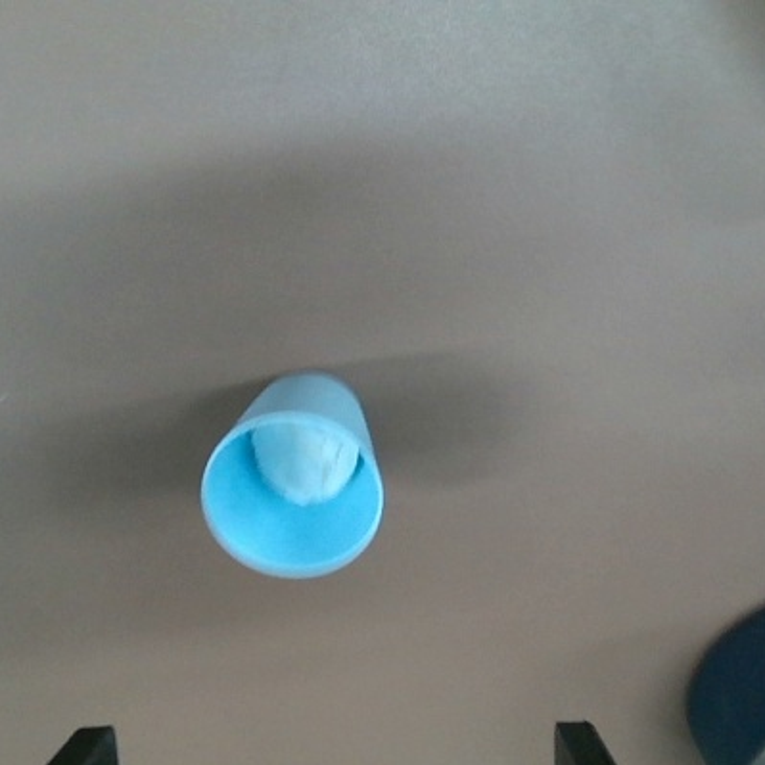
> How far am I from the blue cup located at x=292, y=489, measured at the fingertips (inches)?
approximately 8.9 in
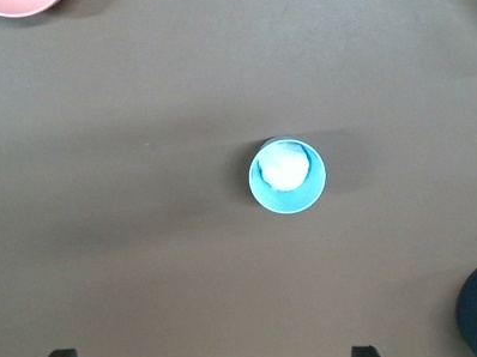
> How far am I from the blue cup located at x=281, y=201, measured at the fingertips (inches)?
approximately 14.7 in
